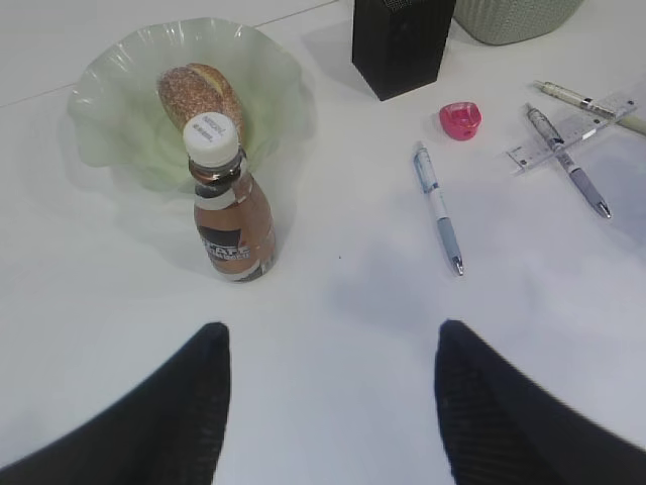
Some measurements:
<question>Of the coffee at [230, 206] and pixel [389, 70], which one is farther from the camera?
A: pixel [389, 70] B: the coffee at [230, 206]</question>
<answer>A</answer>
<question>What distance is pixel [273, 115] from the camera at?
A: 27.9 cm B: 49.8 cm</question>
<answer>B</answer>
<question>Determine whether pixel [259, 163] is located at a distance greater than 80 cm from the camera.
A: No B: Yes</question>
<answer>A</answer>
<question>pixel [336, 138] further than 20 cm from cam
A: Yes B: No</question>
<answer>A</answer>
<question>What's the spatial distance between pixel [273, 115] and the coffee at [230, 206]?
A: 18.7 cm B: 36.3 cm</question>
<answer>A</answer>
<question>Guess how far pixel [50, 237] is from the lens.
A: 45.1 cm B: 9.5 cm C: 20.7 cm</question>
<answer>A</answer>
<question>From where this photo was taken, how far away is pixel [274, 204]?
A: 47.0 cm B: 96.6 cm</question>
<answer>A</answer>
